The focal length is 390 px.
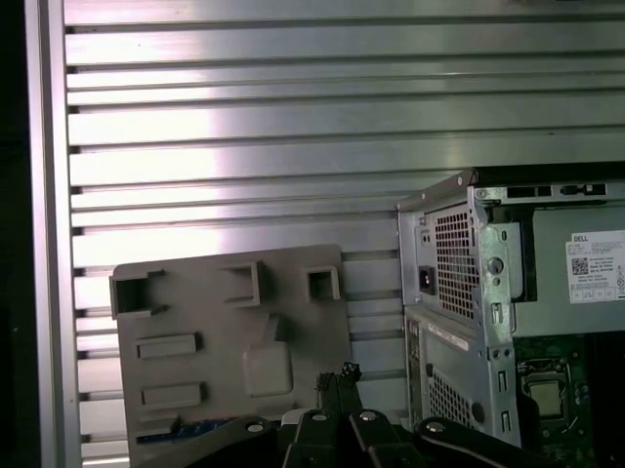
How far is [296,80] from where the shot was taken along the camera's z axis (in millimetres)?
386

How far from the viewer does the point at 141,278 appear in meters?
0.329

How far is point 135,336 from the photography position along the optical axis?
36.2cm

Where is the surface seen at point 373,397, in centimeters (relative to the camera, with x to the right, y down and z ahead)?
(6.0, 15.7, 37.9)

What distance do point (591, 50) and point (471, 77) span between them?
0.135m

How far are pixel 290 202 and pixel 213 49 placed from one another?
0.171 meters

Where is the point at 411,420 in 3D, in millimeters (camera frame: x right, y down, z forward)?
(95, 176, 369)

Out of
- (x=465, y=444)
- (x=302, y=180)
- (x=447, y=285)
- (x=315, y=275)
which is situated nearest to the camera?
(x=465, y=444)

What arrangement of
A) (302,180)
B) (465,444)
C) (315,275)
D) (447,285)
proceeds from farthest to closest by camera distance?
1. (302,180)
2. (315,275)
3. (447,285)
4. (465,444)

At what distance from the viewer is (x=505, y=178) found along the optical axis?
0.717ft

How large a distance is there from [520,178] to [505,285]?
6.1 cm

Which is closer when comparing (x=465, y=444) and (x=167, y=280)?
(x=465, y=444)

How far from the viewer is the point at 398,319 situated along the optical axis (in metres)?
0.383

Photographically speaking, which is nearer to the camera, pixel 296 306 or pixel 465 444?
pixel 465 444

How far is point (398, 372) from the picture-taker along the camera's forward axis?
1.252ft

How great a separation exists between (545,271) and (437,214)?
0.101m

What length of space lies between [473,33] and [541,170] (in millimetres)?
249

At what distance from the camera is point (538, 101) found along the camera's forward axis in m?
0.399

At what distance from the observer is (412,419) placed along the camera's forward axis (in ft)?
1.204

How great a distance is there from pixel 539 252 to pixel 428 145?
0.629ft

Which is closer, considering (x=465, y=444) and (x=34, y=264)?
(x=465, y=444)

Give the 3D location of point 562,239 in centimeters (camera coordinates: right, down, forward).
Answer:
(15.1, 0.1, 23.1)

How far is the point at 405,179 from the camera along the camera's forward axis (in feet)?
1.274
